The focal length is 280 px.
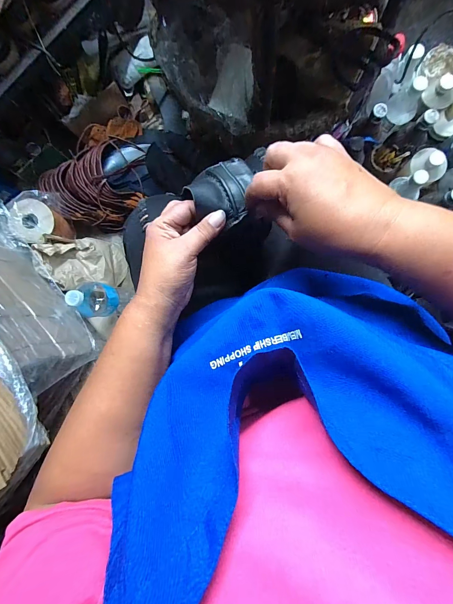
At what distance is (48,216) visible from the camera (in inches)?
26.74

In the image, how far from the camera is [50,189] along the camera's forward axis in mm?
725

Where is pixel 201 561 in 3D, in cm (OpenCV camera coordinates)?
(-1.2, 12.2, 13.2)

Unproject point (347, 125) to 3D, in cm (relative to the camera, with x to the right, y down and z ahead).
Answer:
(29.8, -43.7, 69.4)

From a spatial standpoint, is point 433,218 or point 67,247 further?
point 67,247

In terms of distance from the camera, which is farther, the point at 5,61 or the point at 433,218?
the point at 5,61

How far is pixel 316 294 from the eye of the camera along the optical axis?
0.32 metres

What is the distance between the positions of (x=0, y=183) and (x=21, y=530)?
84.4cm

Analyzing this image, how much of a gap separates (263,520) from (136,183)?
0.78m

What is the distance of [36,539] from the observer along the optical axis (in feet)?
0.66

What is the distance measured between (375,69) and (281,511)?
64.7 centimetres

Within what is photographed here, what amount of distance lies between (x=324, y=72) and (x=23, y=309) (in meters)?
0.64

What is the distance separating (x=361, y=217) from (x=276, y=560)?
0.21 meters

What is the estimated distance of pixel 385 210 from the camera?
0.20 meters

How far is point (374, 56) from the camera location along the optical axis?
1.490 ft

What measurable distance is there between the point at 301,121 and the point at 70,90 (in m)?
0.61

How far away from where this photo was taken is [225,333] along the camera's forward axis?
22.6 cm

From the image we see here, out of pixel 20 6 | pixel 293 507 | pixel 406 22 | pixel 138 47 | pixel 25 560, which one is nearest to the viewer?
pixel 293 507

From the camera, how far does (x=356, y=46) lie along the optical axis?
41.3cm

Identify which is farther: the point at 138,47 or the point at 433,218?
the point at 138,47

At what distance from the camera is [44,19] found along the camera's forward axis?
0.53m

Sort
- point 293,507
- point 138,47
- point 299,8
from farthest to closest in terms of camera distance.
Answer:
point 138,47, point 299,8, point 293,507

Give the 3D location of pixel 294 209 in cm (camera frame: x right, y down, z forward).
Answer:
(5.4, -7.3, 22.1)
